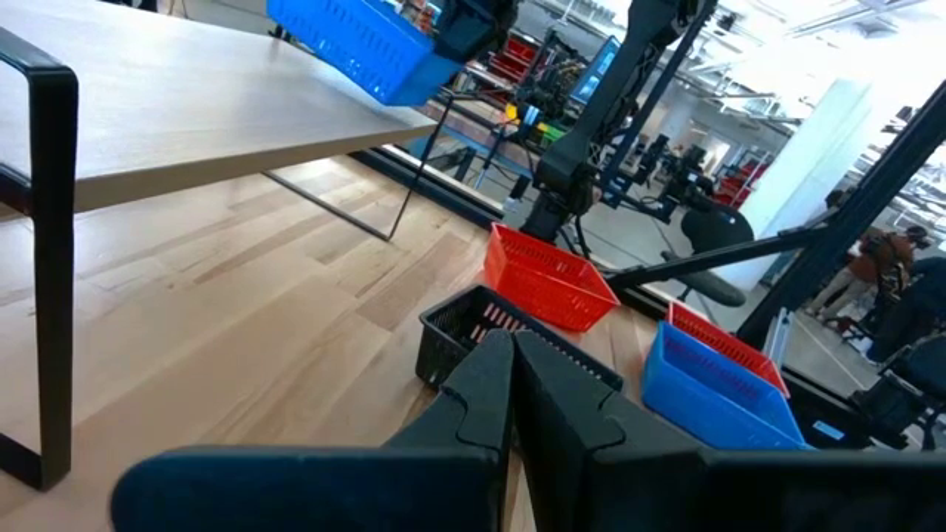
Q1. You're looking through the wrist camera. How would you move to aim straight at the blue basket at pixel (356, 34)? Answer in centimetres.
A1. left 11.3, up 10.6

Q2. Sideways distance, fingertips to the black basket at pixel (458, 322)? Answer in centimetres.
A2. left 2.7

Q3. how much do we shift the wrist sideways to center the fingers on the red basket at pixel (547, 280)
Answer in centimetres.
A3. right 6.9

Q4. What depth would a depth sensor at the camera report for the red basket at pixel (547, 280)? Answer in centimetres. Digits only.
A4. 54.3

Q5. Along the gripper's pointing direction, would the blue basket at pixel (356, 34) lie beyond a 60 cm advance? Yes or no?
A5. No.

